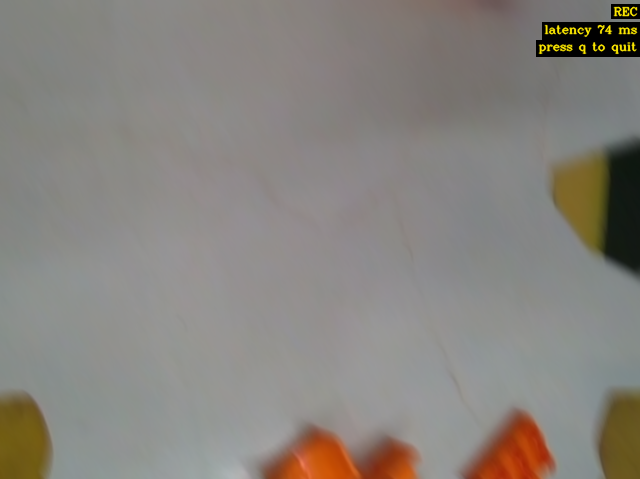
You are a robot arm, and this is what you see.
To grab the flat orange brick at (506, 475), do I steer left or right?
Right.
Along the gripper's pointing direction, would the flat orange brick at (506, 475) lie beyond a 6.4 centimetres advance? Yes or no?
Yes.
